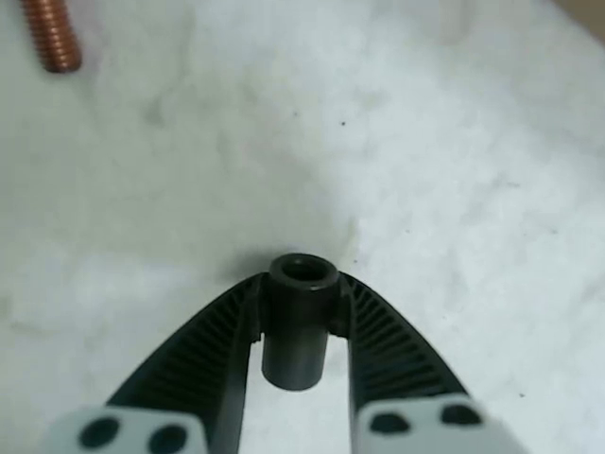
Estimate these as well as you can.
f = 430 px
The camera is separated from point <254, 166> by 12.9 cm.
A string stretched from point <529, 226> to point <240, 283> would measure 9.5 cm.
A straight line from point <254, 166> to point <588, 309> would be 12.6 cm long.
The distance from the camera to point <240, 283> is 12.5 cm.
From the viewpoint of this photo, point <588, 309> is 15.1 cm away.
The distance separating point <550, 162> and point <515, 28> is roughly 4.2 cm.
